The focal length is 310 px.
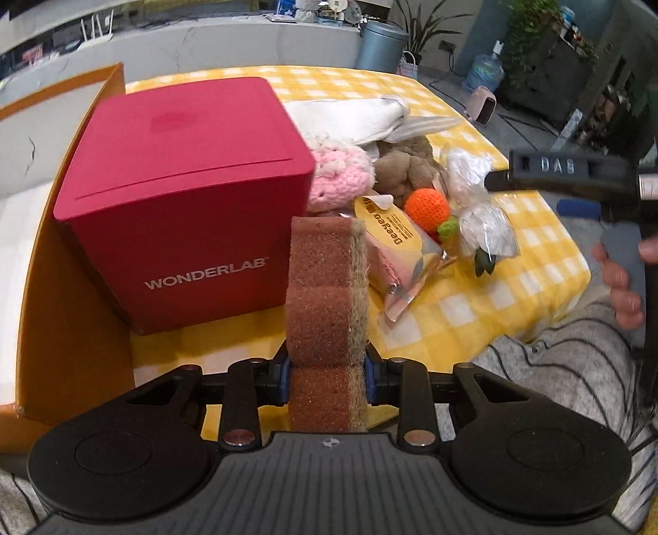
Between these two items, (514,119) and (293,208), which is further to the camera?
(514,119)

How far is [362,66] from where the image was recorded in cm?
142.4

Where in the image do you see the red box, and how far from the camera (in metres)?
[185,198], 0.111 metres

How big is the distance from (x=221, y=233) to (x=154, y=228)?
0.105 feet

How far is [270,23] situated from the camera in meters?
1.160

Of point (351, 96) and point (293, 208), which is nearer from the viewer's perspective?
point (293, 208)

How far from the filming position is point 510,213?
0.356 meters

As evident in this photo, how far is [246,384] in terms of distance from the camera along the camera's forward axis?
0.278 ft

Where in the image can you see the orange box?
[62, 321]

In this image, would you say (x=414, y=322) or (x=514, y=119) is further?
(x=514, y=119)

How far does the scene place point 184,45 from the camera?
3.569 feet

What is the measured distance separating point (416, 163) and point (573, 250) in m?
0.309

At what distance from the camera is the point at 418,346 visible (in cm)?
22.3

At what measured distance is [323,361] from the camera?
0.114 meters

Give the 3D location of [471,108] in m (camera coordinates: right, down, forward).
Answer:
(0.895, -1.057, 1.580)

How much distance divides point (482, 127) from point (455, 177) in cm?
181.1

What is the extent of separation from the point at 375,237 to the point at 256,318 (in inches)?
4.06

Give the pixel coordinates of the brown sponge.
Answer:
(327, 305)

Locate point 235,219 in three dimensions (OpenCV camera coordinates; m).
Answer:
(-0.042, -0.026, 0.133)

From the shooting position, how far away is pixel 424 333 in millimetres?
231
